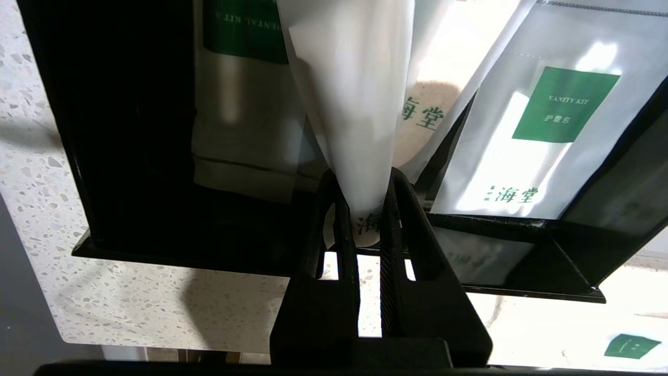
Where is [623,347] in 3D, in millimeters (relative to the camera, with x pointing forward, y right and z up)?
(265, 227, -120)

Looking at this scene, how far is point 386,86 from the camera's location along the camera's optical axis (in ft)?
0.29

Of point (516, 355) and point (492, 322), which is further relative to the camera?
point (516, 355)

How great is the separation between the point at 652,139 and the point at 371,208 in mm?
121

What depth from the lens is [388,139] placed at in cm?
9.8

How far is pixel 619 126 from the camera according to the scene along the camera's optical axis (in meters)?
0.14

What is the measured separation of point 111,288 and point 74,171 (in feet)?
0.43

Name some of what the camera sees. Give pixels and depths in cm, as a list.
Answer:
- long thin packet (355, 104): 8.9 cm
- squarish packet (538, 141): 13.5 cm

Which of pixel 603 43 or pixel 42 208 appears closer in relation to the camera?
pixel 603 43

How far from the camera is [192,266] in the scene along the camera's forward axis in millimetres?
119

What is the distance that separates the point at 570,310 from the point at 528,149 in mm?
178

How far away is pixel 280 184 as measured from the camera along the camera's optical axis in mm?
141

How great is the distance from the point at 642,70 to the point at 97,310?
0.30m

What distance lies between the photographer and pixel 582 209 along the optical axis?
0.522 ft

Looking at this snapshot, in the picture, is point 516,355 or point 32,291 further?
point 516,355

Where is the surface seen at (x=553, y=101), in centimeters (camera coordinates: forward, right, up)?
(12.6, 8.2, 3.4)

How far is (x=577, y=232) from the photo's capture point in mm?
159

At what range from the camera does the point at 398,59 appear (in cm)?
8.5
